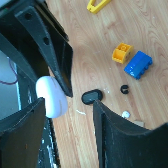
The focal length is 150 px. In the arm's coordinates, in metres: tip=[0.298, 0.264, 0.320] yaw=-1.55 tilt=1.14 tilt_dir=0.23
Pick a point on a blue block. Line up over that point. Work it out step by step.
Blue block: at (138, 64)
Where the gripper would land: (119, 110)
Gap right in the image ≈ 0.061 m
Gap up in the image ≈ 0.114 m
Image right, in the arm's axes = (cos(yaw), sin(yaw)) = (cos(-1.55), sin(-1.55)) = (0.021, -1.000)
Image up, in the arm's axes = (-sin(yaw), cos(yaw)) = (1.000, 0.021)
Move = gap right · image right + gap up · image up = 0.061 · (0.021, -1.000) + 0.114 · (1.000, 0.021) = (0.115, -0.059) m
Target = tip + move = (0.298, 0.264) + (0.115, -0.059) = (0.413, 0.205) m
Length of the move = √(0.115² + (-0.059)²) = 0.129 m
Already lined up (within 0.02 m)? 0.129 ≥ 0.02, so no
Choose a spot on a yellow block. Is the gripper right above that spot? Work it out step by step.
Yellow block: at (122, 52)
Where the gripper would land: (119, 110)
Gap right in the image ≈ 0.027 m
Gap up in the image ≈ 0.146 m
Image right, in the arm's axes = (cos(yaw), sin(yaw)) = (cos(-1.55), sin(-1.55)) = (0.021, -1.000)
Image up, in the arm's axes = (-sin(yaw), cos(yaw)) = (1.000, 0.021)
Move = gap right · image right + gap up · image up = 0.027 · (0.021, -1.000) + 0.146 · (1.000, 0.021) = (0.147, -0.024) m
Target = tip + move = (0.298, 0.264) + (0.147, -0.024) = (0.445, 0.240) m
Length of the move = √(0.147² + (-0.024)²) = 0.149 m
Lined up (within 0.02 m)? 0.149 ≥ 0.02, so no
